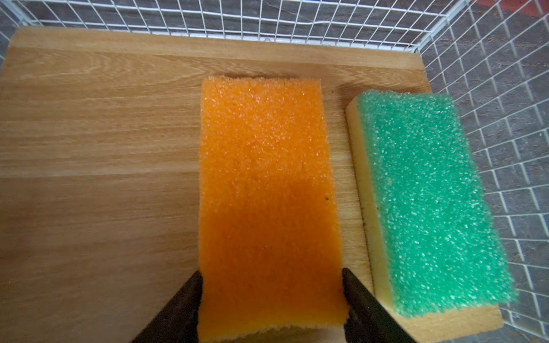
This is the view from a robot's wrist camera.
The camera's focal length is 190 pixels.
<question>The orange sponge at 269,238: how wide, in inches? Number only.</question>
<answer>2.6</answer>
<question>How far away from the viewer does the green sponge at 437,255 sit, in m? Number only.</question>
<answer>0.100</answer>
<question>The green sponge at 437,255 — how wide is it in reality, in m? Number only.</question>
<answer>0.070</answer>
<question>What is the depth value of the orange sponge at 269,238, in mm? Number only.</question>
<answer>87</answer>
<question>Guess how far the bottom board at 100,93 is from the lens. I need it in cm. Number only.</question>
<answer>11.6</answer>
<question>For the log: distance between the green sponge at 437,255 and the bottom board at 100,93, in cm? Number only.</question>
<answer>20.8</answer>
